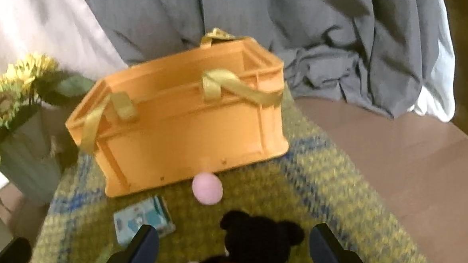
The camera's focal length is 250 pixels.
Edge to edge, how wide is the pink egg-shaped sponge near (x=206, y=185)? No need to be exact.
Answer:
around 4 centimeters
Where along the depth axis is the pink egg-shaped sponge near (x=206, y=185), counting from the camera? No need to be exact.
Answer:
around 30 centimeters
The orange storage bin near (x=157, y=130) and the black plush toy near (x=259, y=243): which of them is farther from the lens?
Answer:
the orange storage bin
